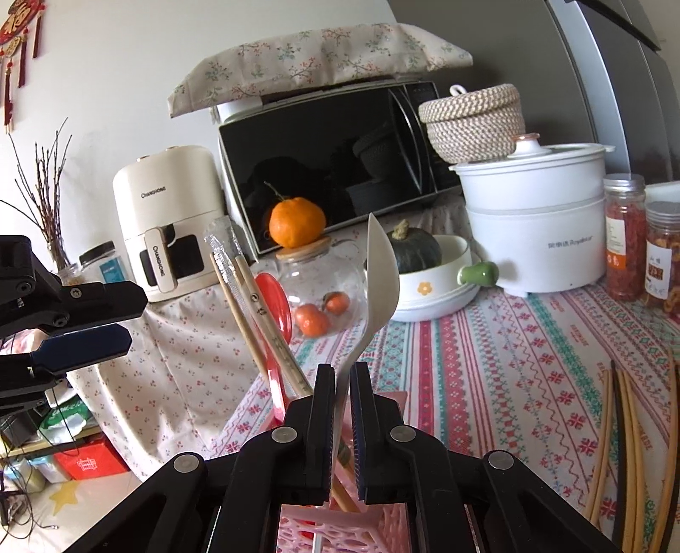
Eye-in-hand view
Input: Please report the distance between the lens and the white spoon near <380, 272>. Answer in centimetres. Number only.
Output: 15.6
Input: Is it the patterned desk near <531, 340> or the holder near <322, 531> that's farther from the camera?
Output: patterned desk
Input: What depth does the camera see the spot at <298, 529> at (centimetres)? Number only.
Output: 10.4
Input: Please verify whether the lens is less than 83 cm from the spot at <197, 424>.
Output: yep
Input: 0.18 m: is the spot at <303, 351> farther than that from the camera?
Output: yep
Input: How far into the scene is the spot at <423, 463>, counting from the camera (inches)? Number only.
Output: 2.6
